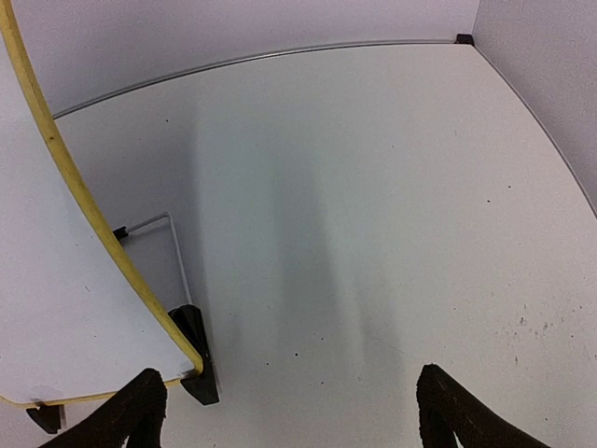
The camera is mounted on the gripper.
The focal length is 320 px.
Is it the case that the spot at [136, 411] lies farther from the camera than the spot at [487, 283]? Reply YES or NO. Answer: NO
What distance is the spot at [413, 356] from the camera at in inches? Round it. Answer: 8 inches
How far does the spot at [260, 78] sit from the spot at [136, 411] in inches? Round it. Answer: 16 inches
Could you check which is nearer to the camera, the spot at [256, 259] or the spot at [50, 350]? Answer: the spot at [50, 350]
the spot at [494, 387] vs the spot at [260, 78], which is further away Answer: the spot at [260, 78]
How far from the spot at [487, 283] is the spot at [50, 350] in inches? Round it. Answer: 13 inches
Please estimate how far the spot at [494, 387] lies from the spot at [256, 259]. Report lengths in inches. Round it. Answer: 9 inches
